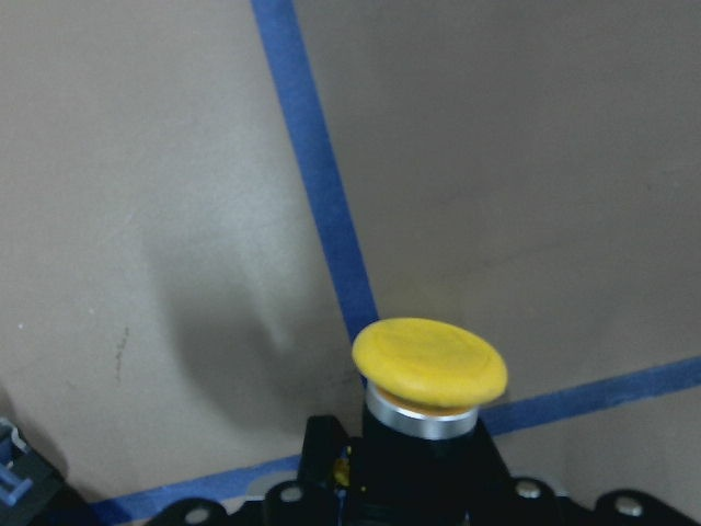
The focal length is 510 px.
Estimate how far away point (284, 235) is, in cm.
14.1
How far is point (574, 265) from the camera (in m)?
0.15
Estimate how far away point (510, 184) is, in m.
0.14
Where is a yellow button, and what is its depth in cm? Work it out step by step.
Pixel: (427, 362)
Edge pixels: (353, 352), (506, 374)
Apparent size = sqrt((506 - 353)**2 + (374 - 352)**2) = 155 px
Actual size ~ 3.9 cm
Distance from the camera = focal length * actual size / apparent size = 510 * 3.9 / 155 = 12.8 cm
